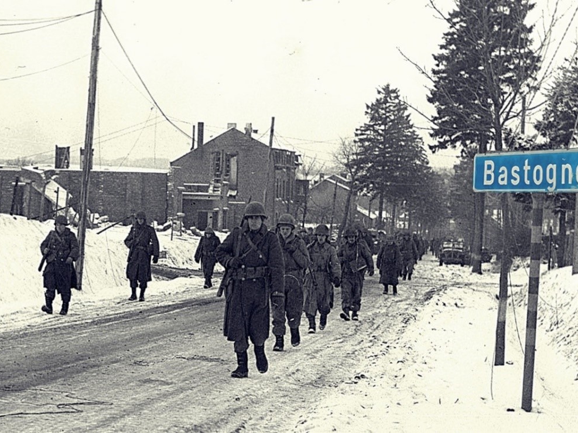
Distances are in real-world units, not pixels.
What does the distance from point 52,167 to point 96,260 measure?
159 feet

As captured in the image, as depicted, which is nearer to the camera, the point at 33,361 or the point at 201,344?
the point at 33,361

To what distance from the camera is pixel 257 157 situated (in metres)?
70.7

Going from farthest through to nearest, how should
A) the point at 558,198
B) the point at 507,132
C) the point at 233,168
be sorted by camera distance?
1. the point at 233,168
2. the point at 558,198
3. the point at 507,132

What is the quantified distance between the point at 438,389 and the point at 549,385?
204 centimetres

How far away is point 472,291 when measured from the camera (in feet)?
89.1

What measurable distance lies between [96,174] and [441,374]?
58013 millimetres

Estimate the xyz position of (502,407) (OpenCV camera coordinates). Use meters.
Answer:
(2.12, 1.90, 8.17)

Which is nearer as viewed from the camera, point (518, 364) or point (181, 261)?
point (518, 364)

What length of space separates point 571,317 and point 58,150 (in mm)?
60147

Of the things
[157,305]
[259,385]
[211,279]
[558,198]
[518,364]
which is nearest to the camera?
[259,385]

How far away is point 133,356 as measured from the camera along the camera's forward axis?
10.9m

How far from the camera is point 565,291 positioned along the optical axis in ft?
54.1

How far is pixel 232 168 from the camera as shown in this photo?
70.6 metres

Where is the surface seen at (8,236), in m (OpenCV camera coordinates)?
(-7.03, 0.51, 20.69)

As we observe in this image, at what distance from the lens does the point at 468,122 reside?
13.0m

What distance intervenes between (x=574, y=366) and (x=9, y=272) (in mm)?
12775

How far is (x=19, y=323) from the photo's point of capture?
46.3 ft

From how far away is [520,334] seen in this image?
15618mm

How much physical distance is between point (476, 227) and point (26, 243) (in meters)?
26.8

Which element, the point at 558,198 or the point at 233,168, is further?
the point at 233,168

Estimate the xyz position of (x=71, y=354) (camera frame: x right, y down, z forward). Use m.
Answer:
(-2.84, 1.80, 10.78)

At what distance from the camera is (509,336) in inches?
583
